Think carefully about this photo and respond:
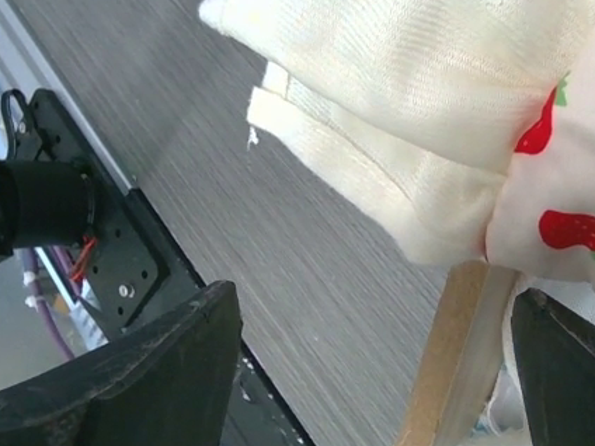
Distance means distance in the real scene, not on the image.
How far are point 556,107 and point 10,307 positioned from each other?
22.36 inches

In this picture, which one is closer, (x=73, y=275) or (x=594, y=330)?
(x=594, y=330)

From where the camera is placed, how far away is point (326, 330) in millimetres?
357

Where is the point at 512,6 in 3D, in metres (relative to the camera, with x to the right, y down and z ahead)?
(0.035, -0.035, 0.094)

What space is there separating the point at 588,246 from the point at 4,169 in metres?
0.410

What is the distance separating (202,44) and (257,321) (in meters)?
0.185

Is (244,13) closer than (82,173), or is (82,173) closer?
(244,13)

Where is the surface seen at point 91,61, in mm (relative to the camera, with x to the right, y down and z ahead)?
(-153, -123, 487)

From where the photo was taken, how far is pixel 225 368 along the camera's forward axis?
5.53 inches

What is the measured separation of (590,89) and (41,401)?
0.293 feet

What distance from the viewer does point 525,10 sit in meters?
0.093

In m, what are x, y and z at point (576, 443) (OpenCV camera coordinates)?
(0.047, 0.037, 0.096)

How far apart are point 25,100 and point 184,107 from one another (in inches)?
7.61

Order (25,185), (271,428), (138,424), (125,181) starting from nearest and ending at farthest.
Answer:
1. (138,424)
2. (271,428)
3. (25,185)
4. (125,181)

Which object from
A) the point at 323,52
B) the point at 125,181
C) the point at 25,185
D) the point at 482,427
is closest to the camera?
the point at 323,52

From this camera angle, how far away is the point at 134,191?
462 mm

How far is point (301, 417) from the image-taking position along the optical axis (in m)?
0.372

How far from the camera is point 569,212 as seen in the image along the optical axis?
101 millimetres

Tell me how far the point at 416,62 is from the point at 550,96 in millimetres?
24

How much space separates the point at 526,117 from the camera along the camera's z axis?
10.2 centimetres

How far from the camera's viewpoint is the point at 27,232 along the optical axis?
436 mm

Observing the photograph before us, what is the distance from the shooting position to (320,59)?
119 millimetres

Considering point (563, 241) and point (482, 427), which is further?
point (482, 427)
